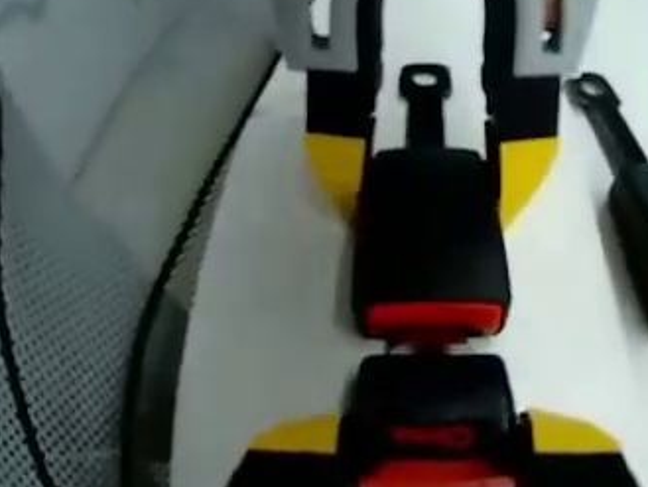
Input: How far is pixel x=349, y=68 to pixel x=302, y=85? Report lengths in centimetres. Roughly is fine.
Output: 12 cm
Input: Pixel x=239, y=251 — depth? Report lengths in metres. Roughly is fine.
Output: 0.18 m
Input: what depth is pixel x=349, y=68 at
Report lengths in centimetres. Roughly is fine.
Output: 12 cm
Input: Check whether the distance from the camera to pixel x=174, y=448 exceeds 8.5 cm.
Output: yep
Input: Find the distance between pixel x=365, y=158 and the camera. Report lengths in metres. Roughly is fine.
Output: 0.14 m
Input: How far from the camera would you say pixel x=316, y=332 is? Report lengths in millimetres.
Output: 155 mm
